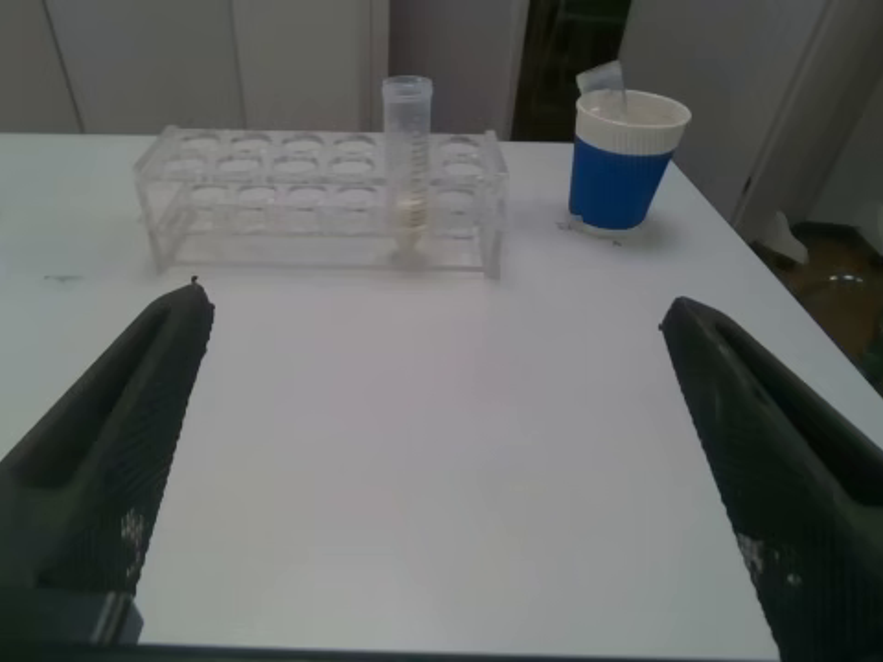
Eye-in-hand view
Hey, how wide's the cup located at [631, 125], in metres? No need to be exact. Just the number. 0.06
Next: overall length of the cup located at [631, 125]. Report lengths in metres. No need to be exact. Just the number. 0.10
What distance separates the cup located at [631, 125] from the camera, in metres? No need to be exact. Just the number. 0.40
